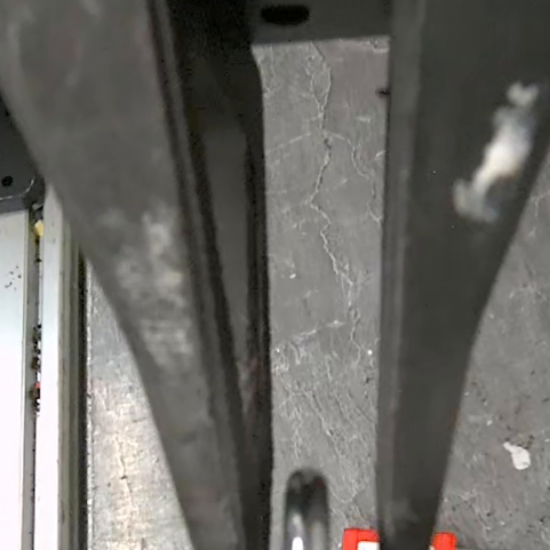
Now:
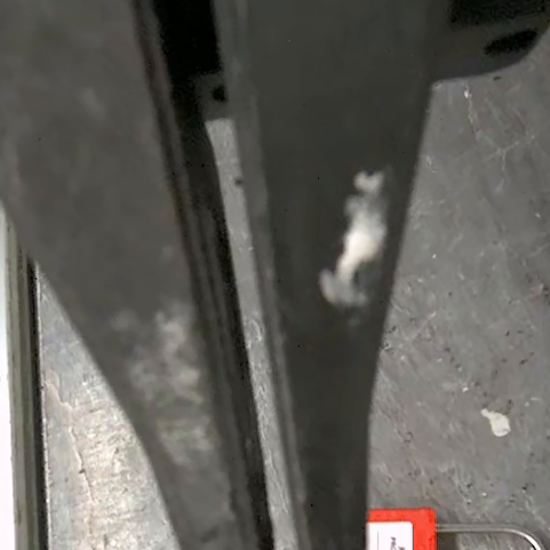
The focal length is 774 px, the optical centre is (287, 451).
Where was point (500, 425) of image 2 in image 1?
[521, 459]
